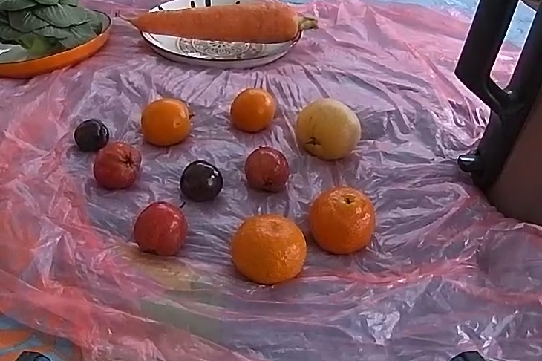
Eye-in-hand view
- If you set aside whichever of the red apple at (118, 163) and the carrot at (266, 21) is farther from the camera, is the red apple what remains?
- yes
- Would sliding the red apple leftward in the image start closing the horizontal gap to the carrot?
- no
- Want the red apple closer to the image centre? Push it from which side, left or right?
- left
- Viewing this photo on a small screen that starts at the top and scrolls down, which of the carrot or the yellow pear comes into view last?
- the yellow pear
